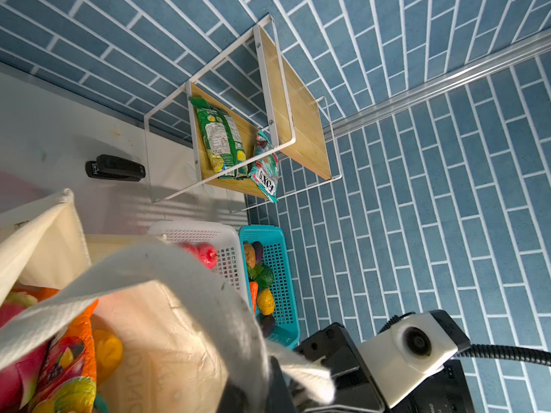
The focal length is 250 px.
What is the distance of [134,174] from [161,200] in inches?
3.65

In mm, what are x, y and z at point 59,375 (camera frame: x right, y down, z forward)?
(-238, 173, 242)

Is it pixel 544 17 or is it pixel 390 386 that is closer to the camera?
pixel 390 386

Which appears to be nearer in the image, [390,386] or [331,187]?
[390,386]

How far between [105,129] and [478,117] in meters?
0.86

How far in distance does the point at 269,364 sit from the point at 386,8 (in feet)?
1.87

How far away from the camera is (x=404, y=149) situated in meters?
0.73

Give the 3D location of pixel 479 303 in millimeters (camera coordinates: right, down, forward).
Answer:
(481, 218, 629)

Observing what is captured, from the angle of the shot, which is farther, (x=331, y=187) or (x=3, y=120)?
(x=331, y=187)

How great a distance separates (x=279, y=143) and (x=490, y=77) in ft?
1.98

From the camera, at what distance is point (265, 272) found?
79.7 centimetres

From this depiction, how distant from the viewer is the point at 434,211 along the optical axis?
68.7cm

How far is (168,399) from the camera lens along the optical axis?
0.31m

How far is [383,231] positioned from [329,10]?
519mm

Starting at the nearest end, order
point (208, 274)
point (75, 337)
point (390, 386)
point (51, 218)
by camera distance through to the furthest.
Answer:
point (208, 274)
point (51, 218)
point (390, 386)
point (75, 337)

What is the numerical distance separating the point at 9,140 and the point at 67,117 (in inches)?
4.08

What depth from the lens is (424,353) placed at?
18.8cm

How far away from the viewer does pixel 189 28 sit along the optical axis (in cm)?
41.6

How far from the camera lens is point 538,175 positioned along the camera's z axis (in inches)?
24.25

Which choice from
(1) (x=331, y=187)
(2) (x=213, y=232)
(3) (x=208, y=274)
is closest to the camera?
(3) (x=208, y=274)

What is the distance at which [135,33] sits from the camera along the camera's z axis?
404 mm

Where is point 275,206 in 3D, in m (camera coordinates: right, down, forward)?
(-0.008, 0.006, 0.904)

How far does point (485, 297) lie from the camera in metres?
0.63
